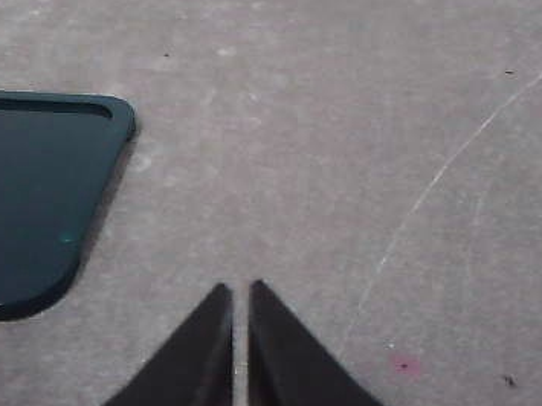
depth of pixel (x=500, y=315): 0.286m
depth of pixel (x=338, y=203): 0.338m
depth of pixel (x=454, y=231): 0.326m
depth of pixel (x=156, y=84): 0.423m
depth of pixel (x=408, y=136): 0.388m
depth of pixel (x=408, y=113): 0.408m
